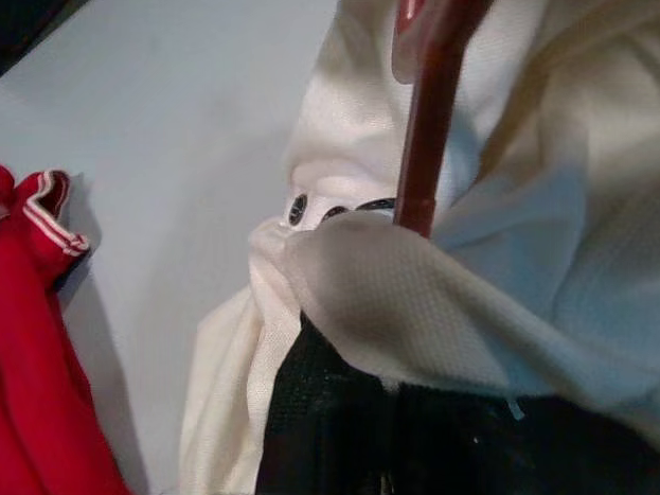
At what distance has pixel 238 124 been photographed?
0.302m

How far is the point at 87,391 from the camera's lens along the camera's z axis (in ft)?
0.810

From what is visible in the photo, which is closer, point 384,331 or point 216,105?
point 384,331

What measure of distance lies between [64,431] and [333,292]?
206 millimetres

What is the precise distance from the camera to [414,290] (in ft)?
0.189

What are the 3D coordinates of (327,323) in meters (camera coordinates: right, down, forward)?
(0.000, 0.011, 0.064)

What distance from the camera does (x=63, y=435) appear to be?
0.662ft

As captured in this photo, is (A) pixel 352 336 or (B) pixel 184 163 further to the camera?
(B) pixel 184 163

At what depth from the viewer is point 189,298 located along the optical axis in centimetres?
24.7

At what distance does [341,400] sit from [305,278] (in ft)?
0.061

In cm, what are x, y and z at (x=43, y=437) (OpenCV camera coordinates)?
(-13.7, 9.1, 20.3)

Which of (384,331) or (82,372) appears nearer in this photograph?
(384,331)

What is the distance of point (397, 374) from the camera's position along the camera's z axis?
0.060 m

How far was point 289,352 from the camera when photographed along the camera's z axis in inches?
2.61

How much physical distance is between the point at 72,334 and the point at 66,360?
0.106 ft

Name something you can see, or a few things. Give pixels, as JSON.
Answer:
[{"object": "dark-red plastic hanger", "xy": [423, 141]}]

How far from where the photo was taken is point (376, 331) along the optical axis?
0.198ft
